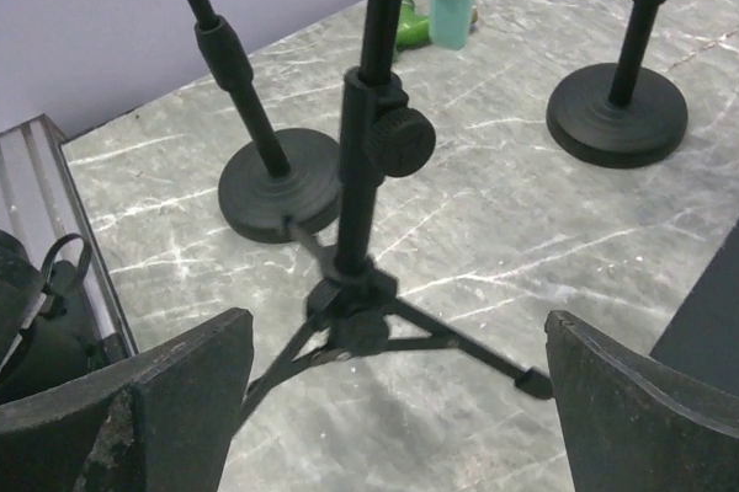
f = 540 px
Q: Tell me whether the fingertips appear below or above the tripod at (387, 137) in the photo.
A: Below
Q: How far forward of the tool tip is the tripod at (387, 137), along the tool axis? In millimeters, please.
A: Approximately 52 mm
